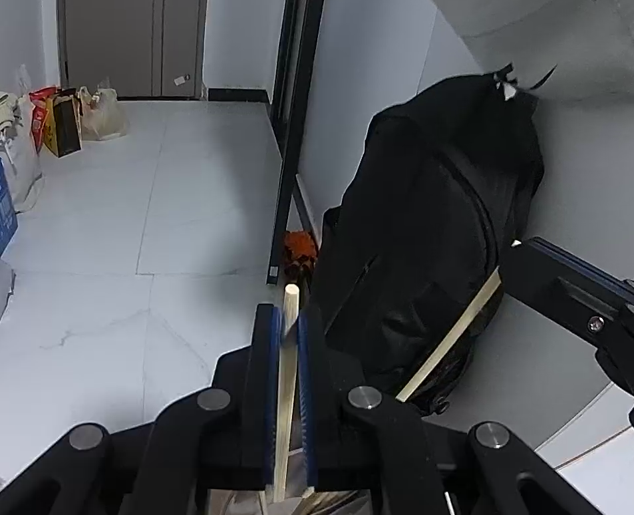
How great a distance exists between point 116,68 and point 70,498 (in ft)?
7.96

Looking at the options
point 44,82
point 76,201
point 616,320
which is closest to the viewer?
point 616,320

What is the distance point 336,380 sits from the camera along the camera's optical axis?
0.285 ft

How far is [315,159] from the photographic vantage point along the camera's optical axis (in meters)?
1.29

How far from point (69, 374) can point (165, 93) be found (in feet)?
5.94

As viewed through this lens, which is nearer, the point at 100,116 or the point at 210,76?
the point at 100,116

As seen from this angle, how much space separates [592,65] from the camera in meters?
0.22

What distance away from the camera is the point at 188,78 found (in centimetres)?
207.9

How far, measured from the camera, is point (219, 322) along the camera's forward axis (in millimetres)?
1030

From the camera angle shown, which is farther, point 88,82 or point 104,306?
point 88,82

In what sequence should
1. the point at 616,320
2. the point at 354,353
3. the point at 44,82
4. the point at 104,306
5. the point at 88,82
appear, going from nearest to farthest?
the point at 616,320
the point at 354,353
the point at 104,306
the point at 44,82
the point at 88,82

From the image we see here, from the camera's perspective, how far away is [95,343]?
889mm

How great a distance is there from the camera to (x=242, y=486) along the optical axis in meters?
0.07

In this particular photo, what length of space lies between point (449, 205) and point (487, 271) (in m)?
0.07

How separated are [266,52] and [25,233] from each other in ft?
5.26

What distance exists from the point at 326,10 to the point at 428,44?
65.2cm

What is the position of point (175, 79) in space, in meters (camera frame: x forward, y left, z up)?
(2.064, 0.791, 1.000)

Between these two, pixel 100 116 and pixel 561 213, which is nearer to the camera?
pixel 561 213

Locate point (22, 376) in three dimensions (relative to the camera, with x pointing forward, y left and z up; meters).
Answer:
(0.753, 0.678, -0.301)

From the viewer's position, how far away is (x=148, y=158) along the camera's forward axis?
5.178 feet

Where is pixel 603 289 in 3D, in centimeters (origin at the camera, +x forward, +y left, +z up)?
(10.2, -8.7, -1.2)

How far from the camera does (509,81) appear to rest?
0.27m

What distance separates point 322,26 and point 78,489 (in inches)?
51.81
